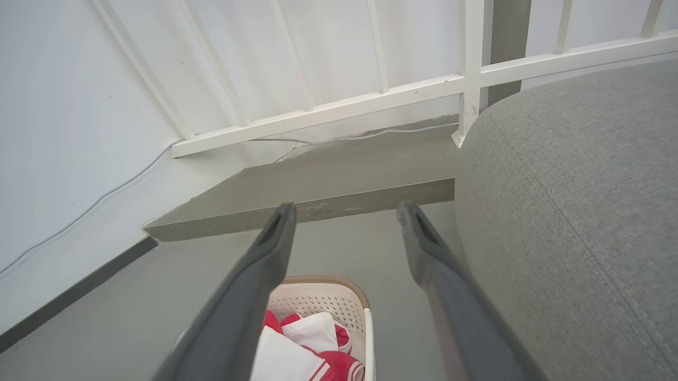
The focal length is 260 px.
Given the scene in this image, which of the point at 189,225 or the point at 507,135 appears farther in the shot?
the point at 189,225

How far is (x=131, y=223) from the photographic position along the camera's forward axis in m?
0.78

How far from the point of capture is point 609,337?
14.1 cm

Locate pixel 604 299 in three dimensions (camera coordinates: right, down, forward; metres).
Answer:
(0.161, 0.068, 0.151)

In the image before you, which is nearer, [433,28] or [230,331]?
[230,331]

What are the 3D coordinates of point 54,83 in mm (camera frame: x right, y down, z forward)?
(-667, -246, 572)

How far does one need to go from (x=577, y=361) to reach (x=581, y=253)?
0.225 ft

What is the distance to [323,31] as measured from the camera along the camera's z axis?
70.7 centimetres

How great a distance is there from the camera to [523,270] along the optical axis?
0.22 m

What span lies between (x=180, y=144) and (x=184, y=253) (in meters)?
0.33

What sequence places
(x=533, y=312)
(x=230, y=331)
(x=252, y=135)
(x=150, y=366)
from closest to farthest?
(x=230, y=331) < (x=533, y=312) < (x=150, y=366) < (x=252, y=135)

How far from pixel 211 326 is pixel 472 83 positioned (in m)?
0.70

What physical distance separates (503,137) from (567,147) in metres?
0.07

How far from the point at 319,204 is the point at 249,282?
622 mm

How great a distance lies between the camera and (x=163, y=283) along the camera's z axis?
70.0cm

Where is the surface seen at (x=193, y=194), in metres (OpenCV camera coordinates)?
(-0.492, 0.021, 0.873)

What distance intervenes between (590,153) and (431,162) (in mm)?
472

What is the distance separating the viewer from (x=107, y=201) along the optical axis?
72.4 centimetres

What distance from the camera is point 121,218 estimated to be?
761 millimetres

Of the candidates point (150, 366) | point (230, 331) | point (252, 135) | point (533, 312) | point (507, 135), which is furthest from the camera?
point (252, 135)

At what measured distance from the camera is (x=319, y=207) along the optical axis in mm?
698

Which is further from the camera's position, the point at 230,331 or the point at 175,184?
the point at 175,184

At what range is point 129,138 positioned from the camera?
0.70 m
